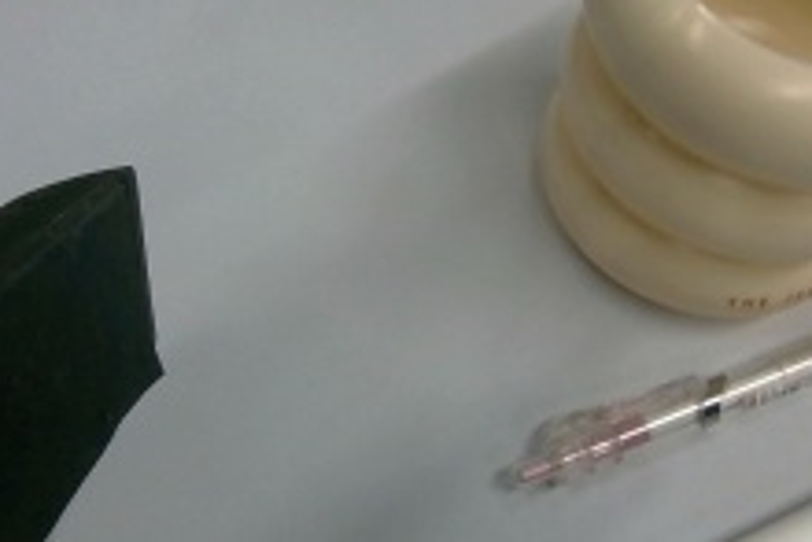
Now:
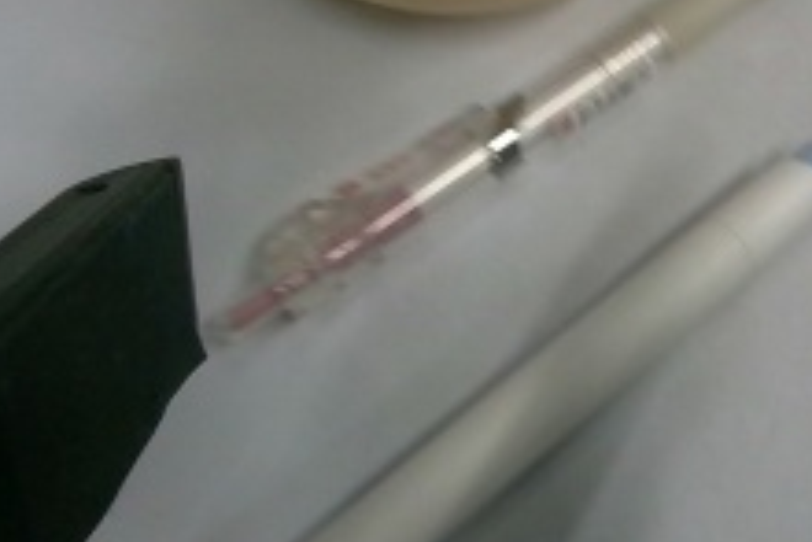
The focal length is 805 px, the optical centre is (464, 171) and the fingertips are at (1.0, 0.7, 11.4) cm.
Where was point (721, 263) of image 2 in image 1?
out of view
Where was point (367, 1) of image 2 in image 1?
[629, 289]
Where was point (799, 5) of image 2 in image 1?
out of view
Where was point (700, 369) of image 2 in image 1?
out of view
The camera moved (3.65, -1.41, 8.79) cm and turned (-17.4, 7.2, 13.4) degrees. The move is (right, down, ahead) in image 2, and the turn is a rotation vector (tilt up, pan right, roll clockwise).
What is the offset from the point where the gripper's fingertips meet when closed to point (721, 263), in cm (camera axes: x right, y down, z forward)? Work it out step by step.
Same point in image 1: out of view, so can't triangulate
Estimated depth ≈ 14.9 cm
Right of the camera = (x − centre x) × depth / focal length = (721 − 464) × 14.9 / 805 = 4.8 cm
Down from the camera = (y − centre y) × depth / focal length = (263 − 171) × 14.9 / 805 = 1.7 cm
From the fingertips = (right, down, depth) − fingertips = (4.8, 1.7, 14.9) − (1.0, 0.7, 11.4) = (3.8, 1.0, 3.5) cm
If I closed now, would that point be between the fingertips? no
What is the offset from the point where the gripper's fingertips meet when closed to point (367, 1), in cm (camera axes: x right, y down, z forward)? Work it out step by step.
Same point in image 1: (629, 289)
Lens distortion: small
With the camera's turn undone = (629, 289) rotated by (17.4, -7.2, -13.4) degrees = (521, 15)
Parallax in x = 521 − 367 = 154 px
Pixels from centre = 521 − 464 = 57 px
Depth = (focal length × move right − pixels from centre × move ahead) / parallax = (805 × 3.65 − 57 × 8.79) / 154 = (2938.25 − 501.03) / 154 = 2437.22 / 154 = 15.8 cm
Right of the camera = (x − centre x) × depth / focal length = (367 − 464) × 15.8 / 805 = -1.9 cm
Down from the camera = (y − centre y) × depth / focal length = (1 − 171) × 15.8 / 805 = -3.3 cm
From the fingertips = (right, down, depth) − fingertips = (-1.9, -3.3, 15.8) − (1.0, 0.7, 11.4) = (-2.9, -4.0, 4.4) cm
If I closed now, would that point be between the fingertips? no
